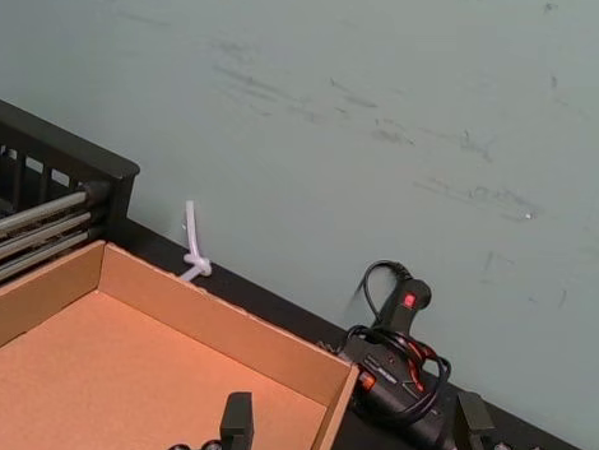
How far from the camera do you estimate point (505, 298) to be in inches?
15.07

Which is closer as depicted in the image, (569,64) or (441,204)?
(569,64)

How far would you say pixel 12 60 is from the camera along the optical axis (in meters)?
0.488

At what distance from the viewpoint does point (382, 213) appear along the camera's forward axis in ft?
1.309

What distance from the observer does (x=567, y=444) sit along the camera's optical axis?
0.378 m

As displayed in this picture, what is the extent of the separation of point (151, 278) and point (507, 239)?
262mm

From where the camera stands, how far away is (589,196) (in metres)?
0.342

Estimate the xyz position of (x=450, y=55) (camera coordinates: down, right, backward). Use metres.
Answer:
(-0.118, 0.105, -0.350)

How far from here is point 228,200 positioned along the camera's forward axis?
1.457 ft

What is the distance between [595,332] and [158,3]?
428mm

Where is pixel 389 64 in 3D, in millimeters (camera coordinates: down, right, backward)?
(-116, 65, -366)

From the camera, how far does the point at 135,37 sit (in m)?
0.432

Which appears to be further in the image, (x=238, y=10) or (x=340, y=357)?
(x=238, y=10)

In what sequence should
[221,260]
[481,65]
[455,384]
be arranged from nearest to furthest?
[481,65] < [455,384] < [221,260]

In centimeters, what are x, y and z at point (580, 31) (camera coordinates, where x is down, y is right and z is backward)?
(-12.6, 18.2, -31.8)

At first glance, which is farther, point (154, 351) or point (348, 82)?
point (348, 82)

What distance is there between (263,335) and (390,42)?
224 mm

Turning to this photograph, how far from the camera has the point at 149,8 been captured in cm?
42.0

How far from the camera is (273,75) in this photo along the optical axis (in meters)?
0.398

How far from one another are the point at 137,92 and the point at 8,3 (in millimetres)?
144

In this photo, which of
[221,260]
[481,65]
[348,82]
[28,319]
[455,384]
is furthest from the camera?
[221,260]

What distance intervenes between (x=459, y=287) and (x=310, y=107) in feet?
0.606
